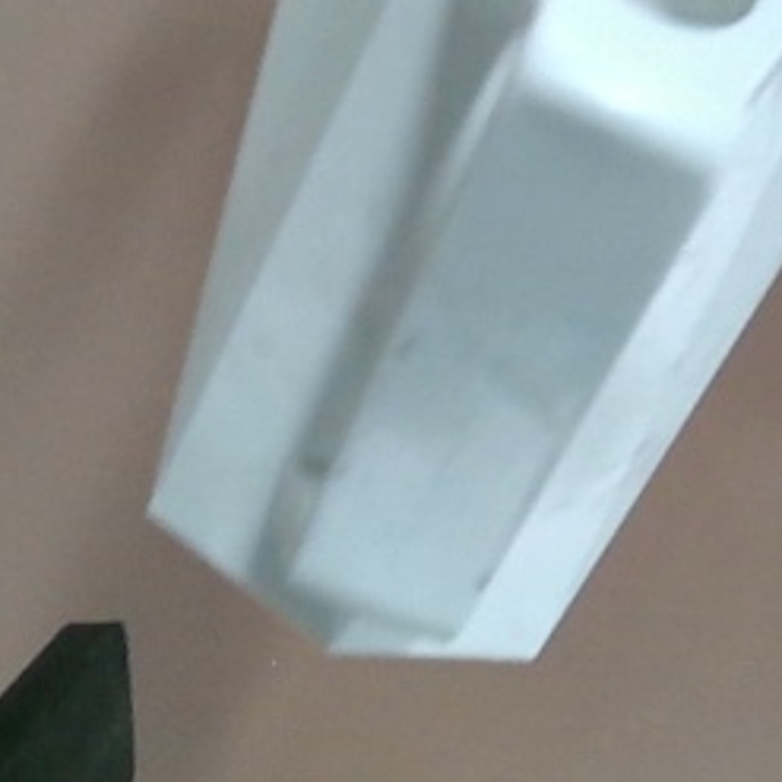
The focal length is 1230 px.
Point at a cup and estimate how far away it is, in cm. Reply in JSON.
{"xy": [523, 197], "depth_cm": 16.8}
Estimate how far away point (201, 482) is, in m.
0.201
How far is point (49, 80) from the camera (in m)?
0.483
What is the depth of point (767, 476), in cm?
63.0
